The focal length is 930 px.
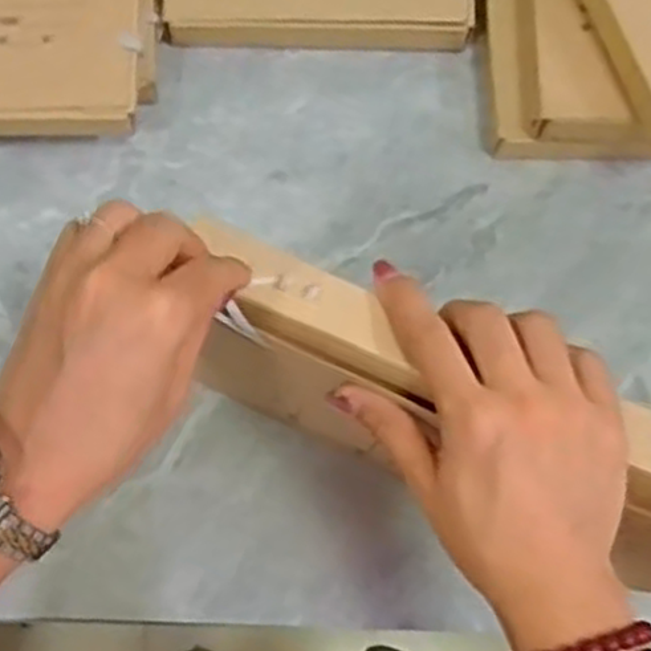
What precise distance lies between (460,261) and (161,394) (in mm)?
371

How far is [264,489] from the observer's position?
0.639m

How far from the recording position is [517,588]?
0.384m

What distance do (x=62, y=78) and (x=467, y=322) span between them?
0.383 metres

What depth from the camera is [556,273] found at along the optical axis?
2.286 feet

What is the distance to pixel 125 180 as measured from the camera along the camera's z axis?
700 mm

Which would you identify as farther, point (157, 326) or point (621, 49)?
point (621, 49)

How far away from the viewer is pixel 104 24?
2.195ft

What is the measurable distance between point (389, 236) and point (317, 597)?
26.3 centimetres

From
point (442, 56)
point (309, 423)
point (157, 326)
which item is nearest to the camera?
point (157, 326)

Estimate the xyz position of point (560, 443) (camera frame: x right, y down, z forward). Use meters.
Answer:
(0.093, 0.048, 0.389)

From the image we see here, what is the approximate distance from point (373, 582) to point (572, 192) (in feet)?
1.041

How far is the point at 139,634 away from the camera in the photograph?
1337mm

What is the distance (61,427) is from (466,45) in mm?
506

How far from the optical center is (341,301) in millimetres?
441

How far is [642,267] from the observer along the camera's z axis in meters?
0.709

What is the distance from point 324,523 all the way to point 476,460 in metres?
0.266

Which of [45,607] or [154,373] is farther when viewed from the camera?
[45,607]

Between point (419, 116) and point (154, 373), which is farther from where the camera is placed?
point (419, 116)

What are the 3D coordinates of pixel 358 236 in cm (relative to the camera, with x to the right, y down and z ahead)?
(2.1, -6.2, 68.8)

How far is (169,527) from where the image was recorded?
0.625 meters

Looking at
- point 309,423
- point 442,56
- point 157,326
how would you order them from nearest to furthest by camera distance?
point 157,326 < point 309,423 < point 442,56

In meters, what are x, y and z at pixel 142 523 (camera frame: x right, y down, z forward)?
(-0.126, 0.136, 0.624)
